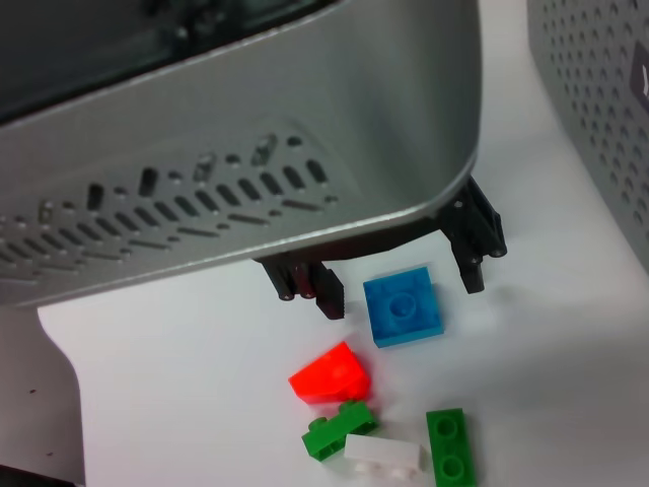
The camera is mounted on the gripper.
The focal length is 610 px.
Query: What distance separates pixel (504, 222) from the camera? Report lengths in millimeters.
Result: 297 millimeters
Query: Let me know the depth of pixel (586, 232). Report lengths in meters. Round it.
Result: 0.28 meters
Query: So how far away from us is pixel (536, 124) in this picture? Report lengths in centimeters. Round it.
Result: 32 centimeters
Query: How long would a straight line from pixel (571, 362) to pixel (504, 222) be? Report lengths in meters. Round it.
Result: 0.07 meters
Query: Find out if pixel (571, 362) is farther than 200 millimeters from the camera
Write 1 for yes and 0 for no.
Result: 1
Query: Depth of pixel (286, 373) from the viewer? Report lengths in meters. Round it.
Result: 0.29 meters
